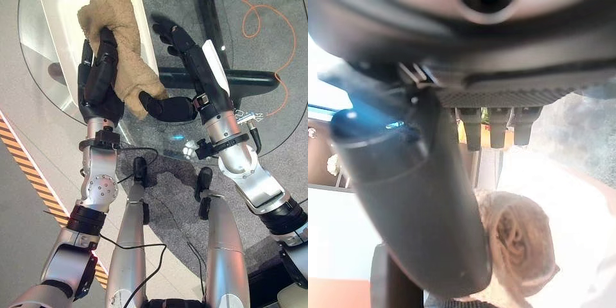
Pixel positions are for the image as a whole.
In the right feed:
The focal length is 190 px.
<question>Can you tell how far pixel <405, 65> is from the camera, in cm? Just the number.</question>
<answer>5.0</answer>
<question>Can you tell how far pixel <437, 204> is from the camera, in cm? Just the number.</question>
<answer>7.7</answer>
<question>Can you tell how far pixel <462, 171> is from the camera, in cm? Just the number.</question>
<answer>8.1</answer>
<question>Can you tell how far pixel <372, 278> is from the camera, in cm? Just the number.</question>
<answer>15.3</answer>
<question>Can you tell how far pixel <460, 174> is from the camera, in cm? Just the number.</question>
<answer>7.9</answer>
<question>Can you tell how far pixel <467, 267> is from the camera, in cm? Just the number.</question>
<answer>10.2</answer>
